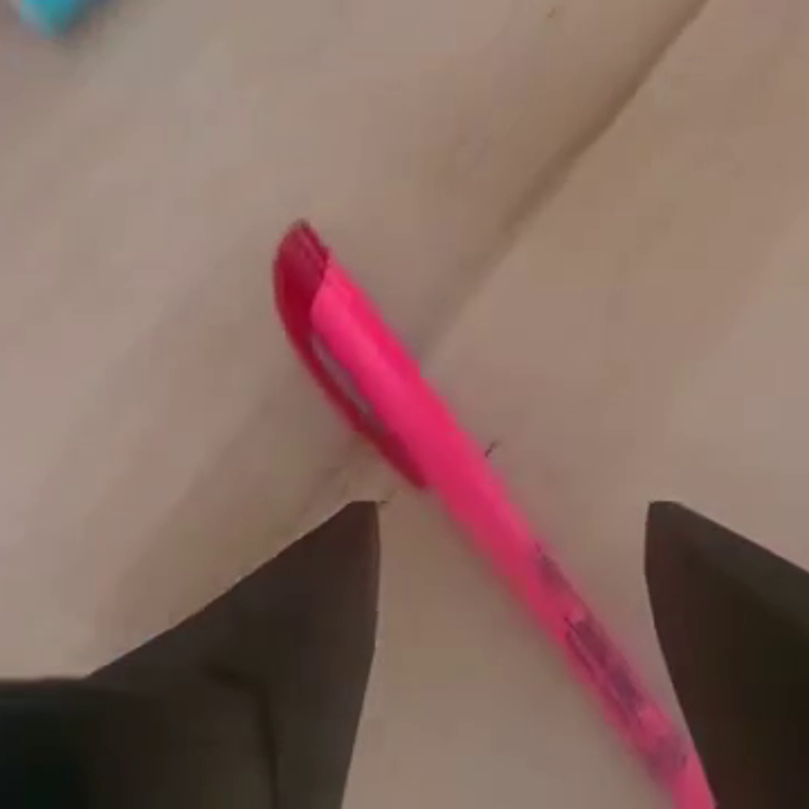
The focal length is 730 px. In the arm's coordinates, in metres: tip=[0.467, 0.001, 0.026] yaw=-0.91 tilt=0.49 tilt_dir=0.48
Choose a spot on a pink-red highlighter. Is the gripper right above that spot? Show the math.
Pink-red highlighter: pixel (410, 428)
Where the gripper would land: (494, 526)
Offset right in the image ≈ -0.016 m
Offset up in the image ≈ 0.017 m
Image right, in the arm's axes = (cos(yaw), sin(yaw)) = (cos(-0.91), sin(-0.91)) = (0.614, -0.790)
Image up, in the arm's axes = (-sin(yaw), cos(yaw)) = (0.790, 0.614)
Move = offset right × image right + offset up × image up = -0.016 × (0.614, -0.790) + 0.017 × (0.790, 0.614) = (0.004, 0.023) m
Target = tip + move = (0.467, 0.001) + (0.004, 0.023) = (0.471, 0.024) m
Distance to move = √(0.004² + 0.023²) = 0.023 m
Lined up (within 0.02 m)? 0.023 ≥ 0.02, so no
